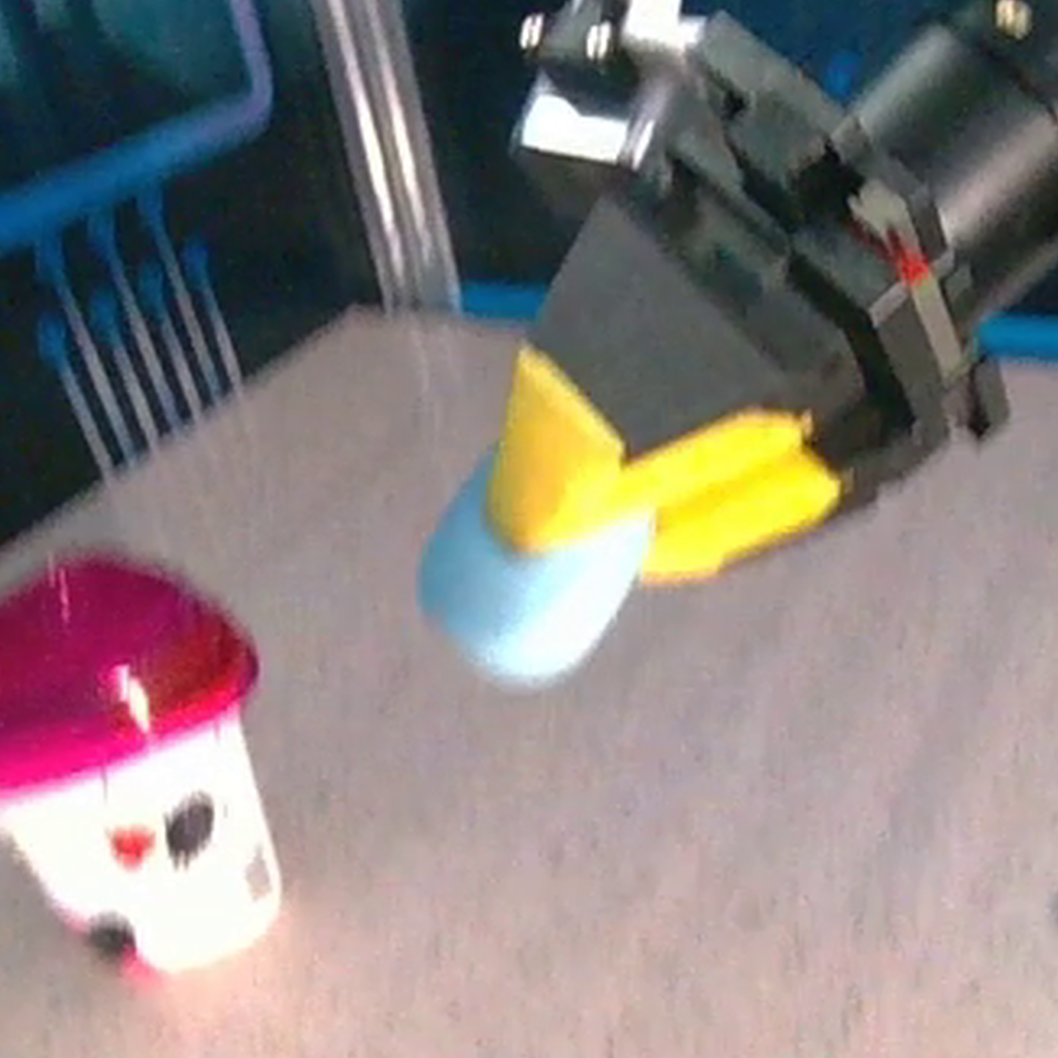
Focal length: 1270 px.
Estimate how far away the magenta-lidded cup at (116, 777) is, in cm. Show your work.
True size ≈ 9.3 cm
Edges: (32, 872), (244, 636)
Apparent size = √((244 − 32)² + (872 − 636)²) = 317 px
Depth = focal length × true size ÷ apparent size = 1270 × 9.3 ÷ 317 = 37.3 cm
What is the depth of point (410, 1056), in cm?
36.1
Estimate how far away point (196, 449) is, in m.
0.722
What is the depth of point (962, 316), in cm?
24.7
